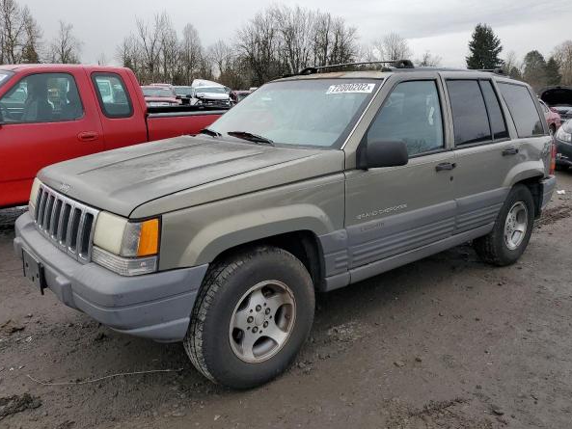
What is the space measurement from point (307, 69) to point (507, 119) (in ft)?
6.36

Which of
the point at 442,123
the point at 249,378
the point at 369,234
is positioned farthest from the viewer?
the point at 442,123

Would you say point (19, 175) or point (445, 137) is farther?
point (19, 175)

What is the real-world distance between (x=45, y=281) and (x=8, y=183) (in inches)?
118

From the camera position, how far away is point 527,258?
532 centimetres

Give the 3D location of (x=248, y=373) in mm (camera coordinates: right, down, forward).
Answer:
(-217, 917, 2865)

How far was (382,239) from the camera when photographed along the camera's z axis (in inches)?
137

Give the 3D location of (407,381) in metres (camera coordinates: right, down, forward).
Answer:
(0.74, 1.02, 3.04)

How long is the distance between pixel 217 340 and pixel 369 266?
1.27m

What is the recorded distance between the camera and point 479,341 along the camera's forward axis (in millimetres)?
3525

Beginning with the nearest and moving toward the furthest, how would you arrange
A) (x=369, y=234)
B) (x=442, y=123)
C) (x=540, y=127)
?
(x=369, y=234), (x=442, y=123), (x=540, y=127)

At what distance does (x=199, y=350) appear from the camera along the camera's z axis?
2667 mm

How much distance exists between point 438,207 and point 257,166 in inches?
66.7

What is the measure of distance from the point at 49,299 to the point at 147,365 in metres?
1.49

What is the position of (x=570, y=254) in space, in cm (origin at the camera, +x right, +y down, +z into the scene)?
(311, 44, 544)

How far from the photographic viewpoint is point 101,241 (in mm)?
2548

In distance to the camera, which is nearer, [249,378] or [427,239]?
[249,378]

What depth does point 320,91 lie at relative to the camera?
3774 millimetres

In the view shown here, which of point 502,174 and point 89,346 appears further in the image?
point 502,174

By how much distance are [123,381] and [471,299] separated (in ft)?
9.41

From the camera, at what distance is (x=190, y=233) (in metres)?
2.53

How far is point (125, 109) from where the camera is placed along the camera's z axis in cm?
616

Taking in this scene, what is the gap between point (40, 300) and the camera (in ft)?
13.7
